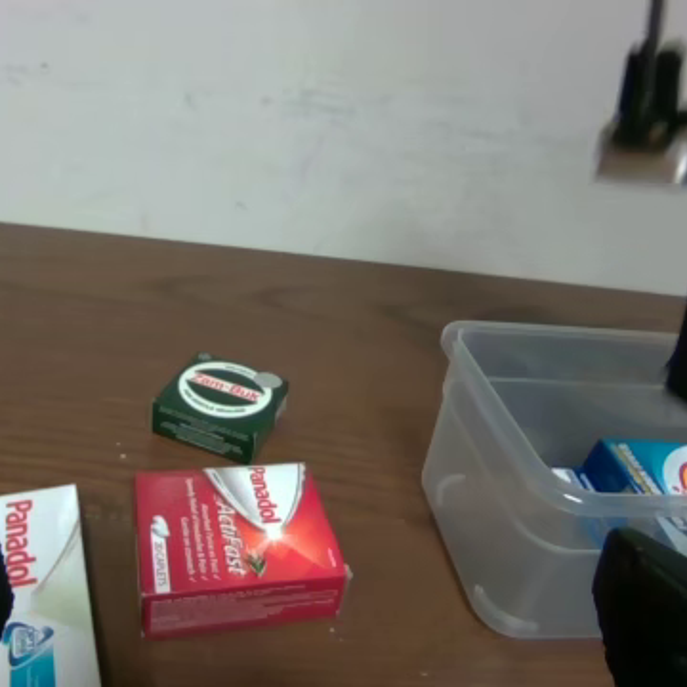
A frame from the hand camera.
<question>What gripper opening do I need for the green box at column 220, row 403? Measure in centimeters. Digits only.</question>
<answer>6.7</answer>
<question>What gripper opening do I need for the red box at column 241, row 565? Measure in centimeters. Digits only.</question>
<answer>8.5</answer>
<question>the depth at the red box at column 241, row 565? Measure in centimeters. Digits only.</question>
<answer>26.1</answer>
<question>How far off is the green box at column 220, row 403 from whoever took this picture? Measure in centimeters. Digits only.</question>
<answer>36.0</answer>
